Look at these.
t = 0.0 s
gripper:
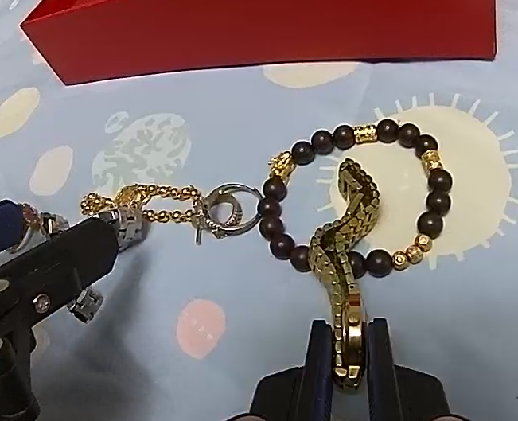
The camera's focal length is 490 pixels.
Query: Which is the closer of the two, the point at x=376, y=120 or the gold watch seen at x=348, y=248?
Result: gold watch seen at x=348, y=248
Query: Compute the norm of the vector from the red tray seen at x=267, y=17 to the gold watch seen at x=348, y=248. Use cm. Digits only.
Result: 10.3
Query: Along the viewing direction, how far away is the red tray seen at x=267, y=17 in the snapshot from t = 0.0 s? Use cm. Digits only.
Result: 19.0
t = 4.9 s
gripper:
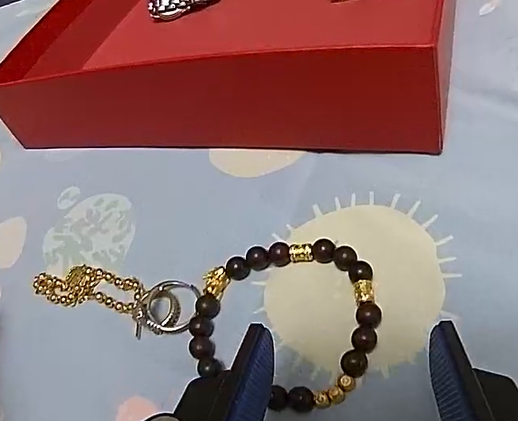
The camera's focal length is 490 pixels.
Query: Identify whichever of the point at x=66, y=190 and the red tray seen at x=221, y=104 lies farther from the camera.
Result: point at x=66, y=190
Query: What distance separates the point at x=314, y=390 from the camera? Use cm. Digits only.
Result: 14.0
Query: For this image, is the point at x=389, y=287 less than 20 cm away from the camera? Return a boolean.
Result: True
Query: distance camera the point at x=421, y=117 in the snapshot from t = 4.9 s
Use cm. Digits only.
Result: 16.4
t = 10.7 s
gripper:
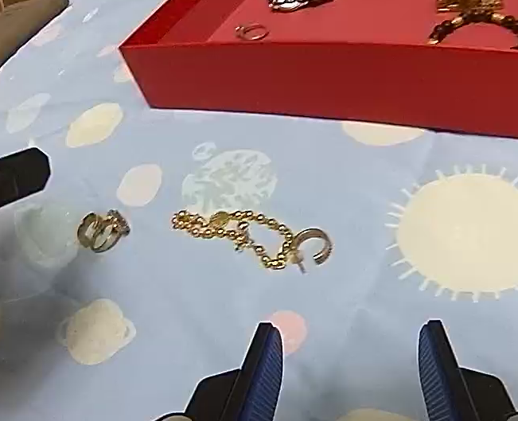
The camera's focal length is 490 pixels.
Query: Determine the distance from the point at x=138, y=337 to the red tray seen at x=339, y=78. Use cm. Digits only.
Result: 15.2
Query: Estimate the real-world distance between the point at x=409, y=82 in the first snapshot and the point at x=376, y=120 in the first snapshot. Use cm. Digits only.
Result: 2.3
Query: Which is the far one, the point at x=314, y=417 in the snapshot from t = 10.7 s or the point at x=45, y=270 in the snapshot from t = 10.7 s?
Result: point at x=45, y=270 in the snapshot from t = 10.7 s
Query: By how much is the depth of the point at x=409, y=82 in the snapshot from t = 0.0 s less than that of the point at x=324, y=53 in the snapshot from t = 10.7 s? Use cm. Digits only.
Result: 4.2
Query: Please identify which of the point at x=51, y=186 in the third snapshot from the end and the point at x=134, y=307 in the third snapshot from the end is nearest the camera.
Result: point at x=134, y=307 in the third snapshot from the end
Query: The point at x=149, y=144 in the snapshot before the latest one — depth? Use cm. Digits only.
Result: 23.1
